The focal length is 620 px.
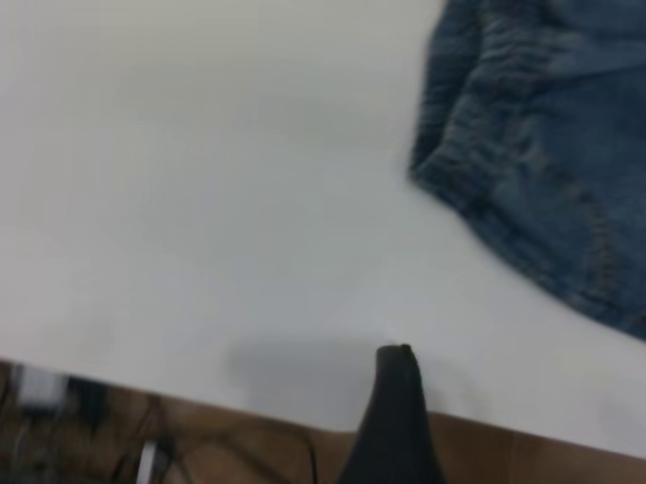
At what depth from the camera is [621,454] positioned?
0.360m

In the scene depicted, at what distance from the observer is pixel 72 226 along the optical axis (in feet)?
1.249

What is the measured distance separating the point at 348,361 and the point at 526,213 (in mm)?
137

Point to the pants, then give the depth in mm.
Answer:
(544, 151), 365 mm

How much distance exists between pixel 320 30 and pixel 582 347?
261mm

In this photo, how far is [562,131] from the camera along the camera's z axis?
36.6cm

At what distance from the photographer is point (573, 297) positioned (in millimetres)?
369

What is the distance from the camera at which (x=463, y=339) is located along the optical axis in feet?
1.209

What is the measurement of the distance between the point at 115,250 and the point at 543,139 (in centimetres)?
26.4

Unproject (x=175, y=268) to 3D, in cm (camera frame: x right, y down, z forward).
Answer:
(-9.4, 1.2, 37.5)

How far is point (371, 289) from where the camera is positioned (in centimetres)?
37.5

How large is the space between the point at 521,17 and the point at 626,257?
0.501 ft

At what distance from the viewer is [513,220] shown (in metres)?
0.369

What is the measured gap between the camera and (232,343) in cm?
36.5

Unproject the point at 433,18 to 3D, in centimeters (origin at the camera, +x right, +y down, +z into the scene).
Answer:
(6.9, -15.4, 41.4)
